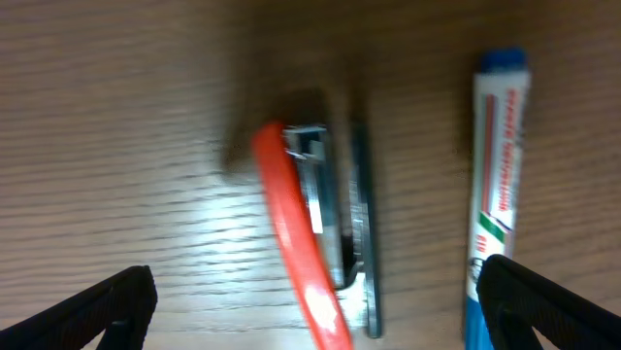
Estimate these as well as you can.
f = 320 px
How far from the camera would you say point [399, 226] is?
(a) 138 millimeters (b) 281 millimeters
a
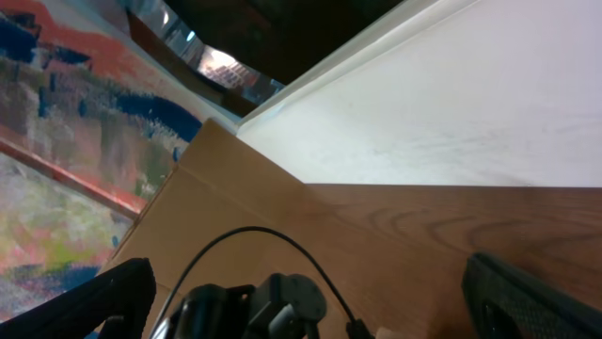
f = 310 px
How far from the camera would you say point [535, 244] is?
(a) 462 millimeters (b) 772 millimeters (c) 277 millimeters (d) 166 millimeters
a
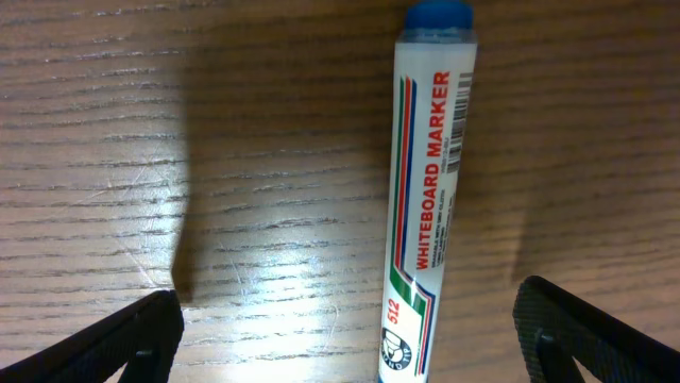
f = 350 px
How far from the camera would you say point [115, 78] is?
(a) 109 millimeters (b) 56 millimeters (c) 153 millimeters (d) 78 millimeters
d
